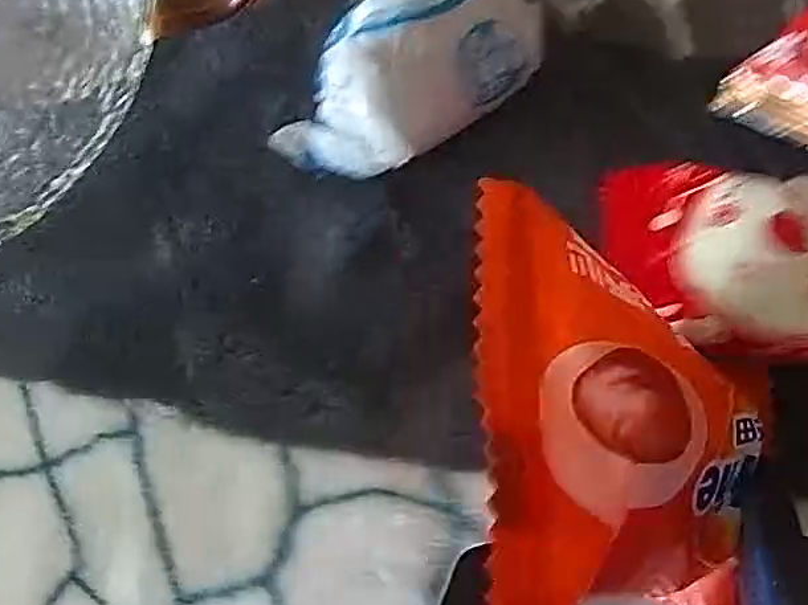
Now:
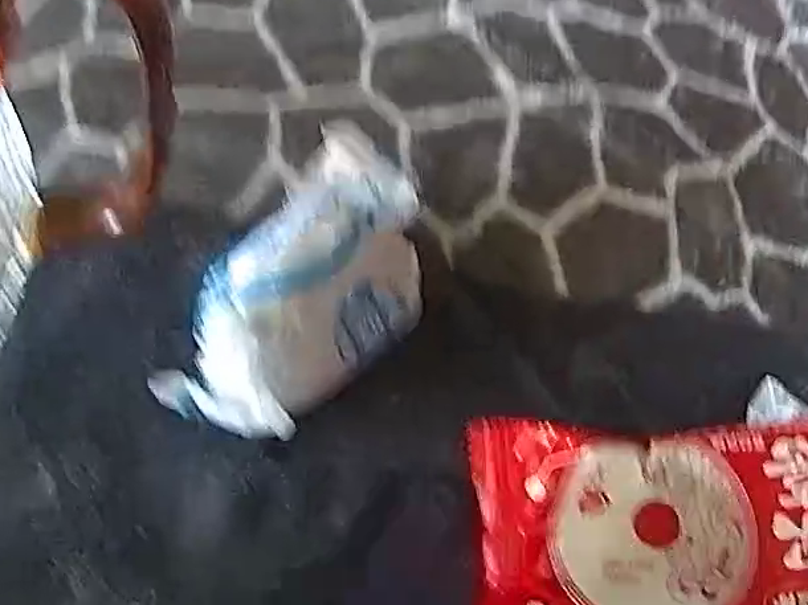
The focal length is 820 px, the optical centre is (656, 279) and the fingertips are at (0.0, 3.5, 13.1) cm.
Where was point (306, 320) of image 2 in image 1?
[427, 45]
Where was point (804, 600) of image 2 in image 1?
out of view
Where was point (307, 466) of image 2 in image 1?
[432, 212]
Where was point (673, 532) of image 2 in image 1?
[805, 245]
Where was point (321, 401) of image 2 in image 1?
[444, 135]
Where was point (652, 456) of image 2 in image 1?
[786, 184]
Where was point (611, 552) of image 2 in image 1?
[739, 257]
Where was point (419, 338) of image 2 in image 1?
[543, 84]
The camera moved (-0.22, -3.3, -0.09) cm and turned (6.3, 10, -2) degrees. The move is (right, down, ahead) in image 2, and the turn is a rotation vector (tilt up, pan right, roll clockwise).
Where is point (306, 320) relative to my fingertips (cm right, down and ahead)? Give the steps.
Match in image 1: (427, 45)
Lens distortion: too large to triangulate
Depth: about 12.9 cm
Right of the camera: about -5.9 cm
Down from the camera: about 0.7 cm
Offset = (right, down, depth) - fingertips = (-5.9, 0.7, 12.9) - (0.0, 3.5, 13.1) = (-5.9, -2.8, -0.2) cm
Between the fingers? no
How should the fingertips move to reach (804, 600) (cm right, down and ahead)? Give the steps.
Match in image 1: out of view, so can't triangulate
Depth: about 13.9 cm
Right of the camera: about 2.7 cm
Down from the camera: about 5.8 cm
Offset = (right, down, depth) - fingertips = (2.7, 5.8, 13.9) - (0.0, 3.5, 13.1) = (2.7, 2.3, 0.8) cm
Between the fingers? no
